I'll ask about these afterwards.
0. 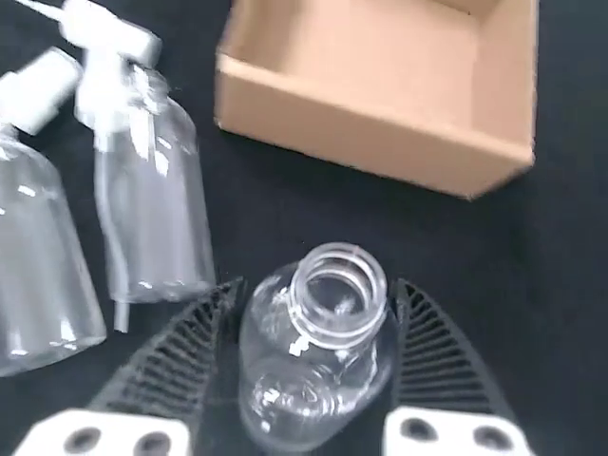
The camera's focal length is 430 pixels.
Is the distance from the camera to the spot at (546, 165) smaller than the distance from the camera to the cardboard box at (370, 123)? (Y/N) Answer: N
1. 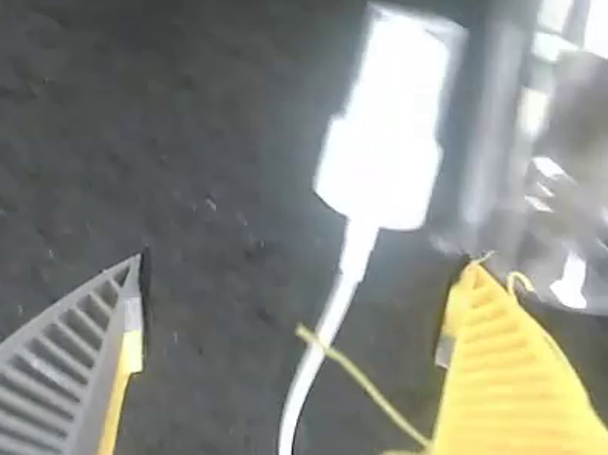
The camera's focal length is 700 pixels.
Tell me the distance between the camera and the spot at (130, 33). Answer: 14.7 centimetres
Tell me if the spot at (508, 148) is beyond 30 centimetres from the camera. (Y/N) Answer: N
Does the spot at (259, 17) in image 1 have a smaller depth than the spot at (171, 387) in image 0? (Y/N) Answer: N
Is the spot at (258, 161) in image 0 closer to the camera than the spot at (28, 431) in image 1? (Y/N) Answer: N
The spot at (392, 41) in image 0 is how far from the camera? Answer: 27.9 centimetres
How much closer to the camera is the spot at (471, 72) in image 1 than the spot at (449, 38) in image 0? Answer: 13.4 centimetres
